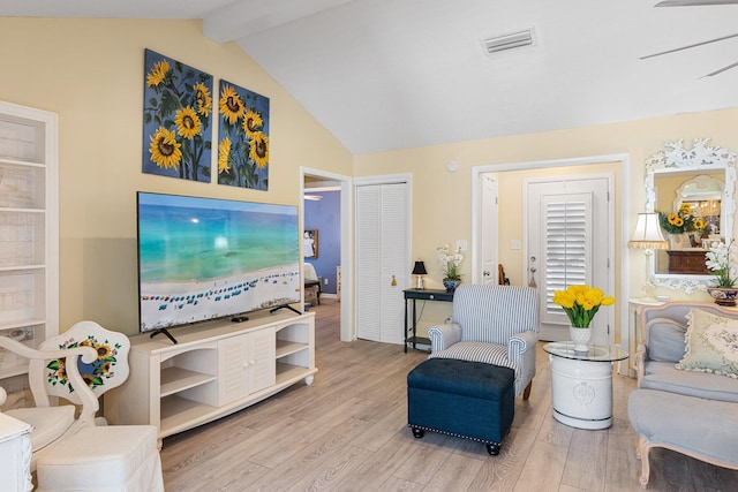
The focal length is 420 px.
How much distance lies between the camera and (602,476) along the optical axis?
2383 mm

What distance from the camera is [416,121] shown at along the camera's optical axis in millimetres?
4742

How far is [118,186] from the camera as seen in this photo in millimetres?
2973

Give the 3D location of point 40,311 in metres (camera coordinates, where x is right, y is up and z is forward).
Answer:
(-2.03, -0.41, 2.61)

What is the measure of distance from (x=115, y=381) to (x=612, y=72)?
445cm

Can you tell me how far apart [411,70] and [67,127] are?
9.29 ft

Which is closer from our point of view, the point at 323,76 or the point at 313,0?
the point at 313,0

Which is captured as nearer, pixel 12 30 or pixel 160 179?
pixel 12 30

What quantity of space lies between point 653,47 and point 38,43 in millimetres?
4325

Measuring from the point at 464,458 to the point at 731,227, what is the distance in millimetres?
3206

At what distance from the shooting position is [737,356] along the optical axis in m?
2.68

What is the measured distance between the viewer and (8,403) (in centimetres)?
247

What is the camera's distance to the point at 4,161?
235cm

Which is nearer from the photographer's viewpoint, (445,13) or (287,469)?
(287,469)

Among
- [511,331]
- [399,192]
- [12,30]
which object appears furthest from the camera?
[399,192]

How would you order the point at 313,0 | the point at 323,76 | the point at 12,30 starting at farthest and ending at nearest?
the point at 323,76
the point at 313,0
the point at 12,30

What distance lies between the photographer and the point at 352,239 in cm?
553

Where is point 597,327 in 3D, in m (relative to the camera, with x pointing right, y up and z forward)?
(2.81, -1.01, 5.17)

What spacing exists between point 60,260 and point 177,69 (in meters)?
1.67

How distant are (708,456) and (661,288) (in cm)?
221

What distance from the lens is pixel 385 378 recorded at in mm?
4102

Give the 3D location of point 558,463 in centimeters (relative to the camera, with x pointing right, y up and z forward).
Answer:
(114, -131, 252)

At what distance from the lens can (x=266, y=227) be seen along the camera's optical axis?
3693 millimetres
